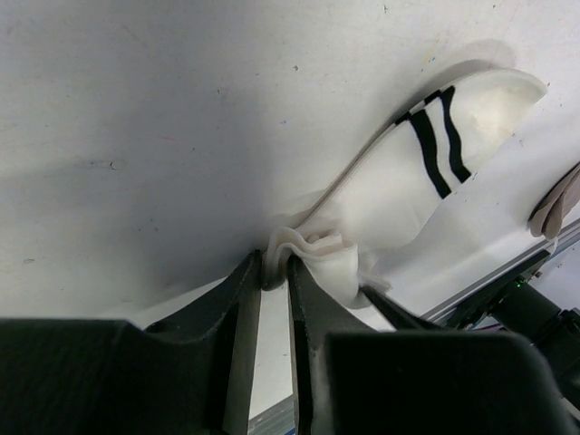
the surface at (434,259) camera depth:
279 millimeters
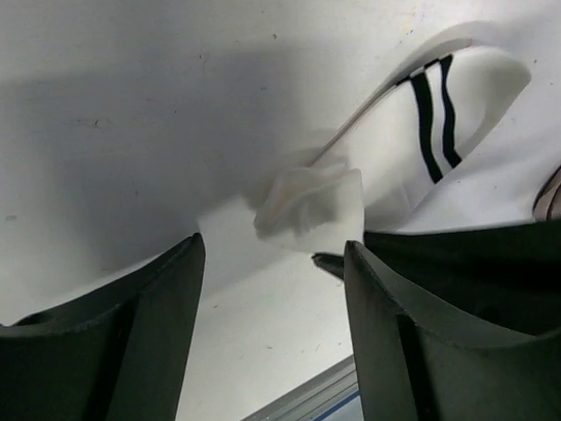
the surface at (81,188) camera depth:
120 millimeters
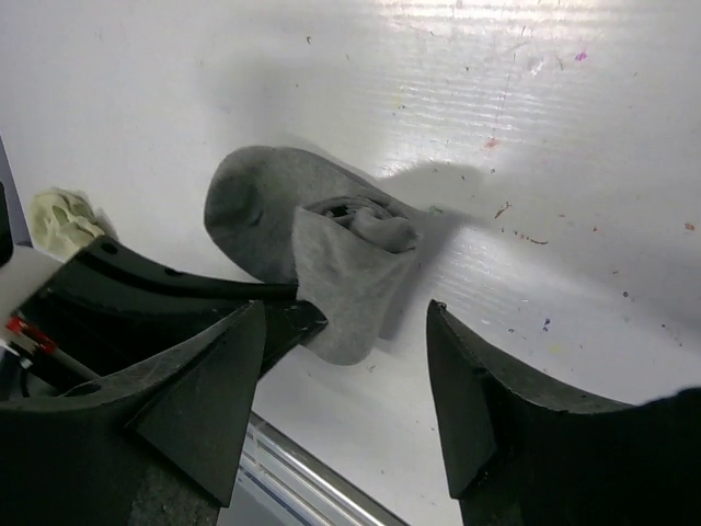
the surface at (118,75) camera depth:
318 millimeters
